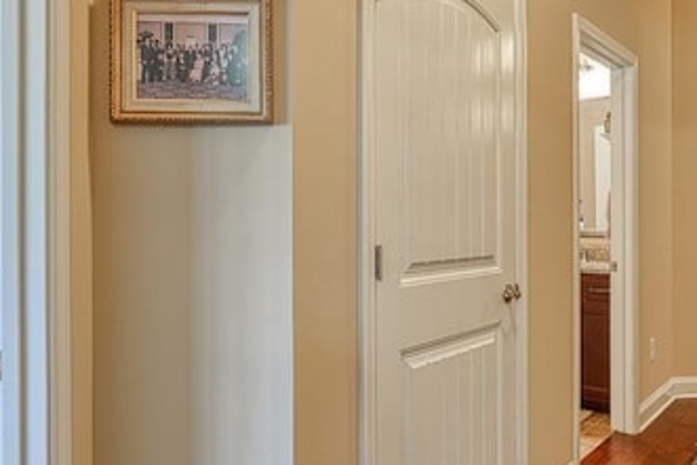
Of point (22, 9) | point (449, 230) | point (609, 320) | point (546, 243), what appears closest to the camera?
point (22, 9)

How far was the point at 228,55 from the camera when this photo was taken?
142cm

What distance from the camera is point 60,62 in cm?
133

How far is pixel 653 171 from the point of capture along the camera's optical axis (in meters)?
3.82

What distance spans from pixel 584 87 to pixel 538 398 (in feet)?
8.61

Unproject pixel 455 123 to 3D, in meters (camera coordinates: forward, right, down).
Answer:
(2.01, 0.34, -0.34)

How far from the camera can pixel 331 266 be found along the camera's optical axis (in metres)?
1.55

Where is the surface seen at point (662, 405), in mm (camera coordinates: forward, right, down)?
(3888, 1893, 1037)

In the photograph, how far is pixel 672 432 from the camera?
3.48 metres

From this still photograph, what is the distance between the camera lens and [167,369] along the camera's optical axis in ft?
4.83

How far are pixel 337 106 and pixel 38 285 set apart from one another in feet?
2.46

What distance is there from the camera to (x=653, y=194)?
3809 mm

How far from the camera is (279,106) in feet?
4.68

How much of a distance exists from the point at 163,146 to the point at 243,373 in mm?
528

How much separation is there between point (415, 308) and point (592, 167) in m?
2.88

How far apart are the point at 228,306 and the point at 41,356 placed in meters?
0.37

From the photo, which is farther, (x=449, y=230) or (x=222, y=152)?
(x=449, y=230)

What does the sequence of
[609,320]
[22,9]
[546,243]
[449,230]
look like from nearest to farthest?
[22,9]
[449,230]
[546,243]
[609,320]

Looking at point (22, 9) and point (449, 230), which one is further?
point (449, 230)

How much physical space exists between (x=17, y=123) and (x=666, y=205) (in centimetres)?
377

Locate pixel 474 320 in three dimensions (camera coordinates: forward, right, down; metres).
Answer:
(2.10, 0.41, 0.28)

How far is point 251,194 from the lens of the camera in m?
1.44

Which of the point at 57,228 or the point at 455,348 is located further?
the point at 455,348
